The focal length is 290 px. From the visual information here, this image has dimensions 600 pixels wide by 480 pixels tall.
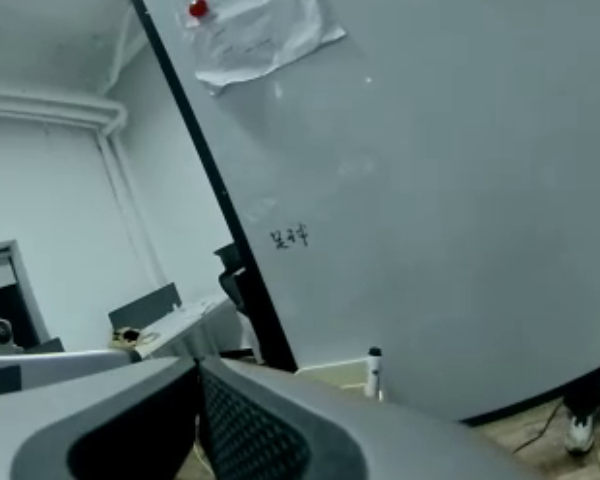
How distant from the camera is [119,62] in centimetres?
208.8

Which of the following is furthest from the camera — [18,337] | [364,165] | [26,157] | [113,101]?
[113,101]

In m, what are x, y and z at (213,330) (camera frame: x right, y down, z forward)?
(-0.837, 0.932, 2.840)

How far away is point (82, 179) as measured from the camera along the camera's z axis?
2118 millimetres

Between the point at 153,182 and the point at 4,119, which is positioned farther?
the point at 153,182

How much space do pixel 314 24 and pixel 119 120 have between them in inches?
112.54

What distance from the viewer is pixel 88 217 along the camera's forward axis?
2.09 m

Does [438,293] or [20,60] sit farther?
[20,60]

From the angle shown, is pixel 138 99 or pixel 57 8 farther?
pixel 138 99

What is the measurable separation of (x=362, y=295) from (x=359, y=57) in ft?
0.98

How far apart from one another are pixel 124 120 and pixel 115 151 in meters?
0.35

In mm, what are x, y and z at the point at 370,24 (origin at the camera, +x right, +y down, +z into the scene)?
(103, -261, 322)

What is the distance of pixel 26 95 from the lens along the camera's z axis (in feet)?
4.56

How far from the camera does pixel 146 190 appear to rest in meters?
2.63

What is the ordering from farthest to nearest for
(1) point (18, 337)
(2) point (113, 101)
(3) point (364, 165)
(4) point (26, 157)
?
(2) point (113, 101) → (4) point (26, 157) → (1) point (18, 337) → (3) point (364, 165)

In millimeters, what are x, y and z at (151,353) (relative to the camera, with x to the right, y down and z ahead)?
(-855, 712, 1563)

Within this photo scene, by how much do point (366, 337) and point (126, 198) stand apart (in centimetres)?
282.3

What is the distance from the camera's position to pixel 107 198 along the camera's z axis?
2338 millimetres

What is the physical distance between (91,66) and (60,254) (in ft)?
6.80

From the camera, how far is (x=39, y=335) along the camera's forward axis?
5.052 feet

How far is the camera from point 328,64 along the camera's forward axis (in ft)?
1.13

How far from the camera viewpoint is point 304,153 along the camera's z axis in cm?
37.3

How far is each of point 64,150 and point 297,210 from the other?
9.016 ft
